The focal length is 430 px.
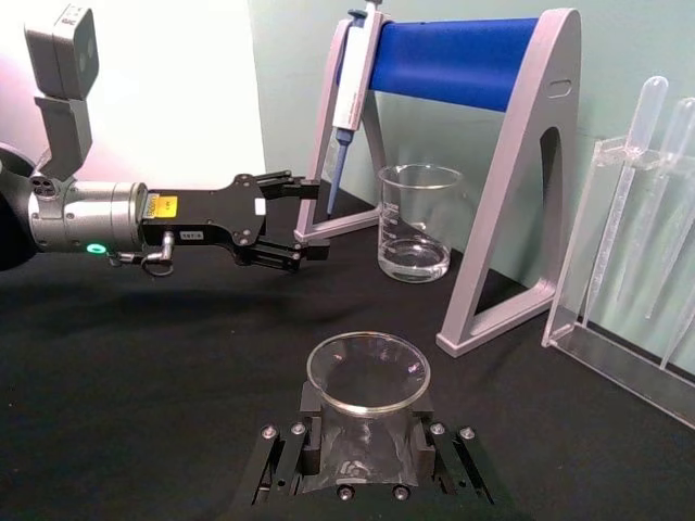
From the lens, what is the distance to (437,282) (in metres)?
0.494

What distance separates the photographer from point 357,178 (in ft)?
2.406

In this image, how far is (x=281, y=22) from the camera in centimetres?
81.7

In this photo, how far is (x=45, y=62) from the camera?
231mm

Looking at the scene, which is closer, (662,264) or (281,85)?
(662,264)

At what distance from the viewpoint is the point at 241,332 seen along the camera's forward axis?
0.411m

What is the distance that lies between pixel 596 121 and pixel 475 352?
0.772 ft

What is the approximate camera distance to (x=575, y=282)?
1.217ft

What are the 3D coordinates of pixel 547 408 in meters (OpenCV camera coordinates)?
(0.156, 0.114, 0.327)

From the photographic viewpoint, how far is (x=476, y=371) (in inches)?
14.32

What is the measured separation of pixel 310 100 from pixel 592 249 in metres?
0.603

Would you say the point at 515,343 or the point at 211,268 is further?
the point at 211,268

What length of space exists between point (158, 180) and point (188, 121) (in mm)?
157

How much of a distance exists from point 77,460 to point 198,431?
79 millimetres

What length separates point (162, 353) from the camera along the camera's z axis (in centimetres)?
38.7

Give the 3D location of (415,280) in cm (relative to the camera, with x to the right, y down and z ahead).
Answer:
(8.1, 2.3, 49.2)

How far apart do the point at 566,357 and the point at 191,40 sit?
0.919 meters

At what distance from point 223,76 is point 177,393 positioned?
816 millimetres

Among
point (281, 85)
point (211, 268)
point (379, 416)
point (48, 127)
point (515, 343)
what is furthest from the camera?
point (281, 85)

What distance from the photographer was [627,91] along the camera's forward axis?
0.353 meters

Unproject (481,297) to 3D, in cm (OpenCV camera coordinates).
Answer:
(14.9, 4.1, 46.6)

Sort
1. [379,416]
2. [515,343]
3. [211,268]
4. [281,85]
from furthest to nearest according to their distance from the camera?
[281,85] → [211,268] → [515,343] → [379,416]

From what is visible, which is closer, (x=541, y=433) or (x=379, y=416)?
(x=379, y=416)
